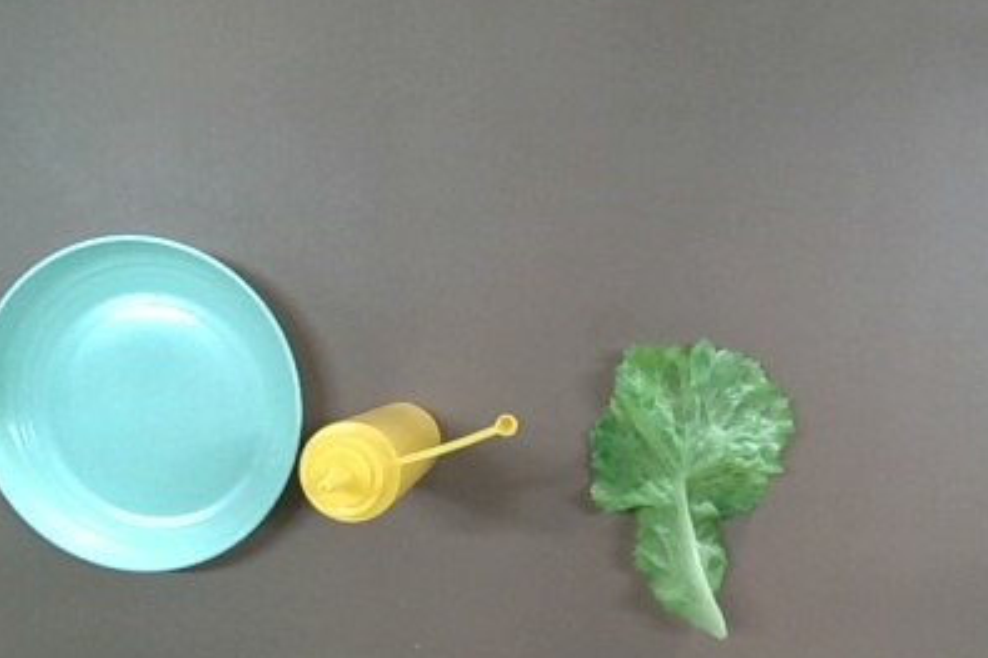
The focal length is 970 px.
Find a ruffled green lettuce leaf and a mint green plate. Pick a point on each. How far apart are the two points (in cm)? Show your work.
Ruffled green lettuce leaf: pixel (689, 451), depth ≈ 56.9 cm
Mint green plate: pixel (136, 401), depth ≈ 58.9 cm
Difference in the image plane ≈ 33.6 cm
Depth difference = 58.9 - 56.9 = 2.0 cm
Distance = √(difference in the image plane² + depth difference²) = √(33.6² + 2.0²) = 33.7 cm
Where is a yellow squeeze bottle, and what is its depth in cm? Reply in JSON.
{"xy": [368, 466], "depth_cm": 44.3}
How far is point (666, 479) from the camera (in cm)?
57.2
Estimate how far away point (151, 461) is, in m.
0.59
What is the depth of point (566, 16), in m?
0.56
